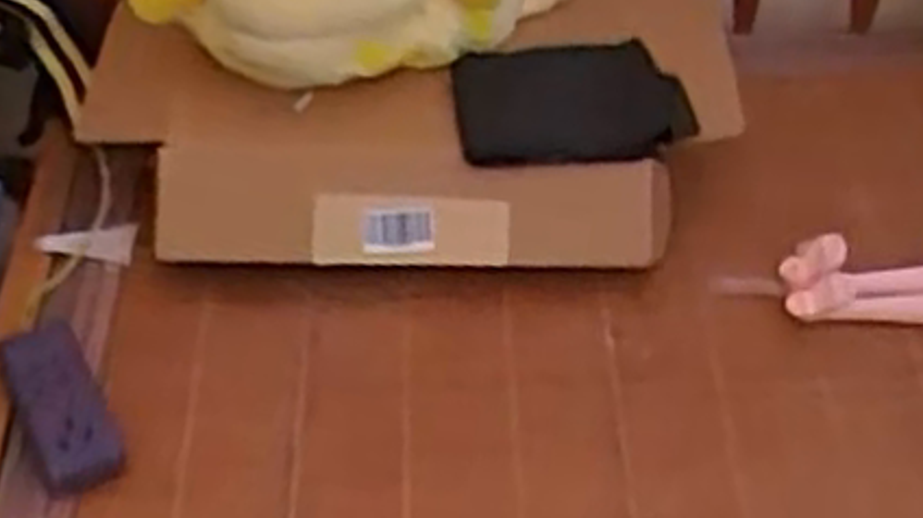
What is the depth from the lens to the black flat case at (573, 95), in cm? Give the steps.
Edge pixels: (454, 114), (688, 95)
Actual size across the view ≈ 17.8 cm
Apparent size = √((688 - 454)² + (114 - 95)²) = 235 px
Focal length ≈ 1560 px
Distance = focal length · actual size / apparent size = 1560 · 17.8 / 235 = 118.2 cm
